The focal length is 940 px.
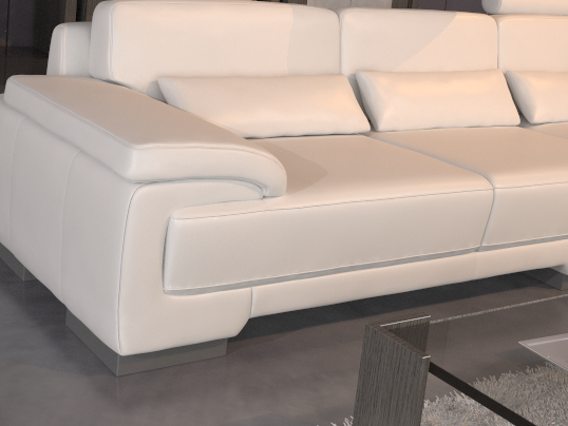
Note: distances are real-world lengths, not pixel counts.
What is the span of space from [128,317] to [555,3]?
240 cm

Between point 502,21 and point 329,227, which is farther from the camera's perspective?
point 502,21

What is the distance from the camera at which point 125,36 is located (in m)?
2.51

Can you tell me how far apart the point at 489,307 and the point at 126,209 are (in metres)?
1.24

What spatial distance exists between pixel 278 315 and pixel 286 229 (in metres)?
0.42

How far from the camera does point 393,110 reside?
2963 millimetres

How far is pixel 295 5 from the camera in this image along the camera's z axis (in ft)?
9.40

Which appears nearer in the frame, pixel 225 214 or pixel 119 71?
pixel 225 214

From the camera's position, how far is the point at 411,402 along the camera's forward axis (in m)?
1.71

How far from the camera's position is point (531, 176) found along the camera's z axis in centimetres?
264

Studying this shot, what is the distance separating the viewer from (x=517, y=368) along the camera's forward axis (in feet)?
5.62

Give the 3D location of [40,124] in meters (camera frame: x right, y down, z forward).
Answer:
(-0.59, -0.21, 2.24)

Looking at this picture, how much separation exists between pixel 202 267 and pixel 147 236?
16 cm

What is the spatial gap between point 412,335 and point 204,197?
53 centimetres

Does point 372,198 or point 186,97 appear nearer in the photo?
point 372,198

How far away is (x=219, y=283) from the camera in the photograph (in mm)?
2098

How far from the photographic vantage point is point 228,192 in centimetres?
205

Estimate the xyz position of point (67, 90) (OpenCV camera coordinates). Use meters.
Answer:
(-0.54, -0.31, 2.29)

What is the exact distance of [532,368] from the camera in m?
1.72

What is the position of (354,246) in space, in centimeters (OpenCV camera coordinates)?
(17, 8, 230)

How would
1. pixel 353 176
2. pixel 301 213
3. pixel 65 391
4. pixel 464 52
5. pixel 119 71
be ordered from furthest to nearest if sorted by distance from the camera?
pixel 464 52 → pixel 119 71 → pixel 353 176 → pixel 301 213 → pixel 65 391

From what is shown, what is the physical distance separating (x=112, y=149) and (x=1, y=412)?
57 centimetres

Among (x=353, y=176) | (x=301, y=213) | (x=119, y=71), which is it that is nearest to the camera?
(x=301, y=213)
